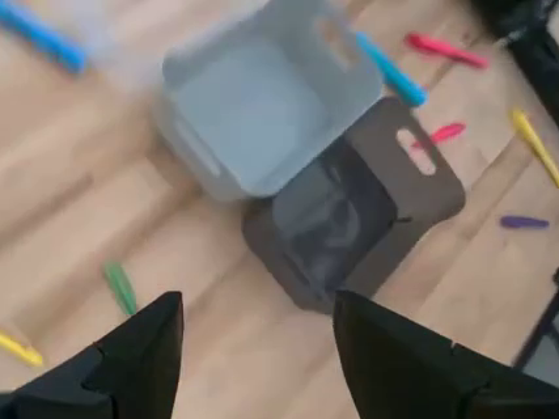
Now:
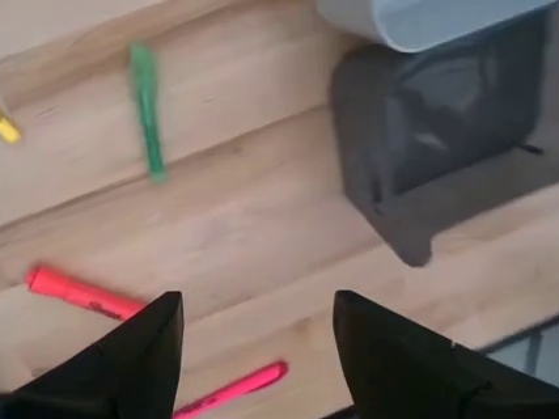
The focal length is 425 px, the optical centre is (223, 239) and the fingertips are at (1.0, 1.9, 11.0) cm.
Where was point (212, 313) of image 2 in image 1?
out of view
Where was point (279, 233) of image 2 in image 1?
[264, 359]
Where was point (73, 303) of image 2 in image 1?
out of view
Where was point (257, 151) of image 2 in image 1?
[215, 306]
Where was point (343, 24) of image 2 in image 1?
[229, 198]
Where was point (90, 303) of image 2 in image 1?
out of view
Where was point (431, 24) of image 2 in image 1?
[275, 171]
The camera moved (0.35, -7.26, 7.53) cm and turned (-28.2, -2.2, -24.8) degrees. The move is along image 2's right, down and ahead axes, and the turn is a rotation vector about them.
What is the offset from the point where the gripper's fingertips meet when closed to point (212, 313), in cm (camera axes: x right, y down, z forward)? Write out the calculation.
In image 1: out of view, so can't triangulate
Depth by eye: about 36.3 cm
Right of the camera = (x - centre x) * depth / focal length = (212 - 223) * 36.3 / 425 = -0.9 cm
Down from the camera = (y - centre y) * depth / focal length = (313 - 239) * 36.3 / 425 = 6.3 cm
Offset = (right, down, depth) - fingertips = (-0.9, 6.3, 36.3) - (1.0, 1.9, 11.0) = (-1.9, 4.4, 25.3) cm
Would closing now pinch that exact spot? no
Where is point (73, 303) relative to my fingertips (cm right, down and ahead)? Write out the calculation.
In image 1: out of view, so can't triangulate
Depth by eye: about 31.1 cm
Right of the camera = (x - centre x) * depth / focal length = (73 - 223) * 31.1 / 425 = -11.0 cm
Down from the camera = (y - centre y) * depth / focal length = (303 - 239) * 31.1 / 425 = 4.7 cm
Offset = (right, down, depth) - fingertips = (-11.0, 4.7, 31.1) - (1.0, 1.9, 11.0) = (-12.0, 2.8, 20.1) cm
Would closing now pinch that exact spot? no
